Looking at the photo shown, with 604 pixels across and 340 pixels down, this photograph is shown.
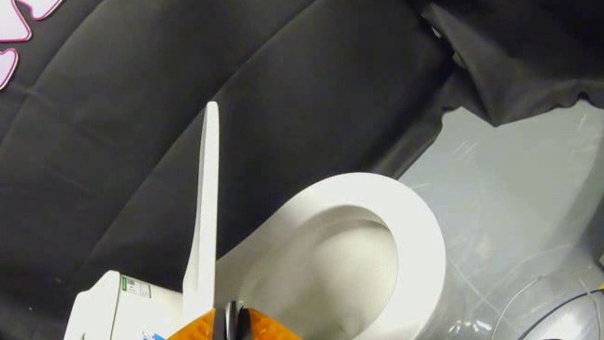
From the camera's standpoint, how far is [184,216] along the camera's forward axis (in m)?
0.72

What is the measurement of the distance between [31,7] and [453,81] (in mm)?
1227

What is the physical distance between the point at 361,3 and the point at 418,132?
468 millimetres

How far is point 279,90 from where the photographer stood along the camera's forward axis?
0.70 meters

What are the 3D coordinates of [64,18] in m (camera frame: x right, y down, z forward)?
(-0.475, -0.400, 0.433)

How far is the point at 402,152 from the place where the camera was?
2.983ft

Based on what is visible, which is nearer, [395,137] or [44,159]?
[44,159]

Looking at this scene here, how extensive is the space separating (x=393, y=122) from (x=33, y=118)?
94.4 centimetres

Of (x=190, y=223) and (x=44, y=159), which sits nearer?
(x=44, y=159)

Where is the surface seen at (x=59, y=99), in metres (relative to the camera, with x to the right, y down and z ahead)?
(-0.512, -0.192, 0.497)

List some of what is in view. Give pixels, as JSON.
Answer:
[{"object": "seat", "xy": [420, 250]}]

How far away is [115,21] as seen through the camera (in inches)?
19.35

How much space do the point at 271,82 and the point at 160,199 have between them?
1.369 ft

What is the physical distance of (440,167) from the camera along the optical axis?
2.753 feet

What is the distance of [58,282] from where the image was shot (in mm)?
620

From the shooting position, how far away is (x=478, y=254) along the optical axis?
58.8 cm

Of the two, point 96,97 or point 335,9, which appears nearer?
point 96,97

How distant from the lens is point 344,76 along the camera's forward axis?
2.478 feet
